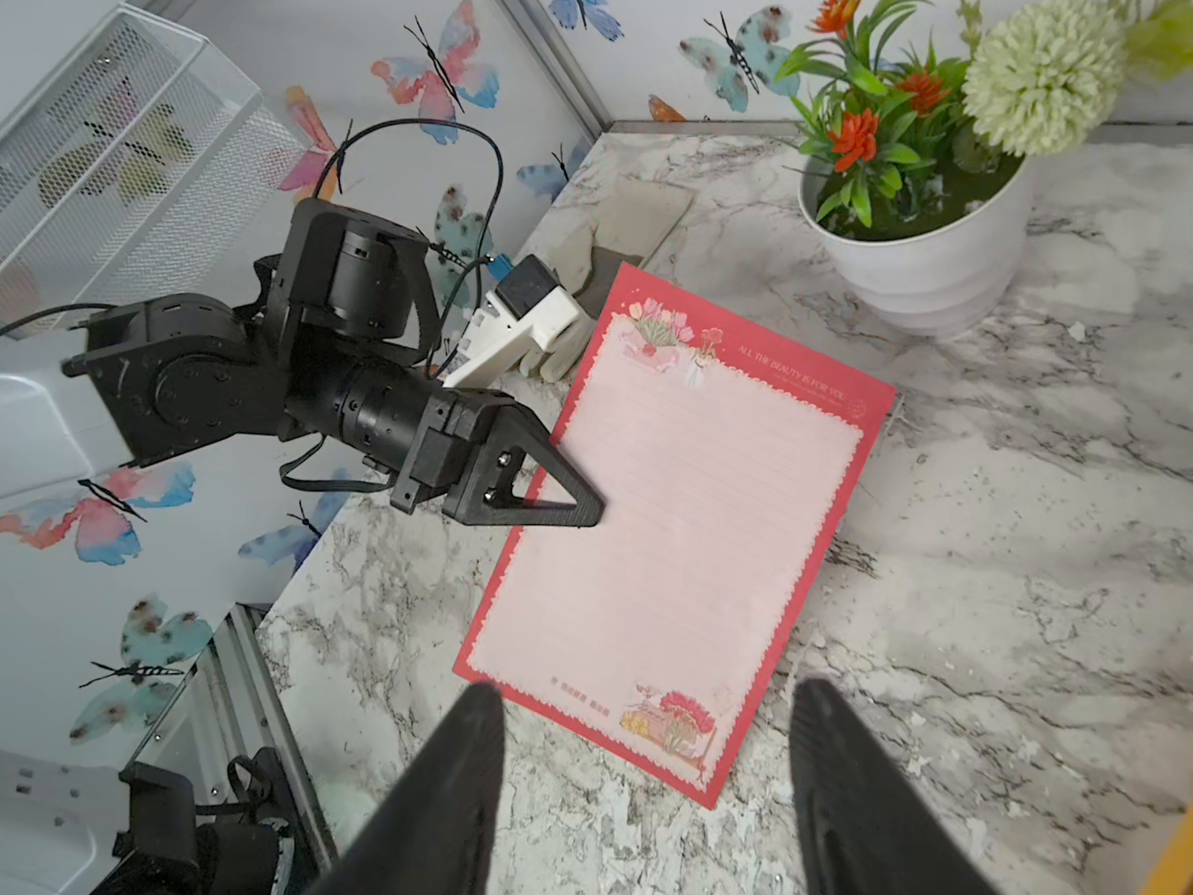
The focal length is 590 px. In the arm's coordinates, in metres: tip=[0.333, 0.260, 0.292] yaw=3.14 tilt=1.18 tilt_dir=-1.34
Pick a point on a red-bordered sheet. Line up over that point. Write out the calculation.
Red-bordered sheet: at (635, 618)
Spot straight below the gripper: (916, 826)
Gap right in the picture: about -0.109 m
Gap up in the picture: about 0.086 m
Picture right, in the arm's axes = (cos(yaw), sin(yaw)) = (cos(3.14), sin(3.14)) = (-1.000, 0.002)
Picture up, in the arm's axes = (-sin(yaw), cos(yaw)) = (-0.002, -1.000)
Move = gap right * picture right + gap up * picture up = -0.109 * (-1.000, 0.002) + 0.086 * (-0.002, -1.000) = (0.109, -0.086) m
Goal = tip + move = (0.333, 0.260) + (0.109, -0.086) = (0.442, 0.174) m
Length of the move = sqrt(0.109^2 + (-0.086)^2) = 0.139 m
Lined up before the move (within 0.02 m)? 0.139 >= 0.02, so no
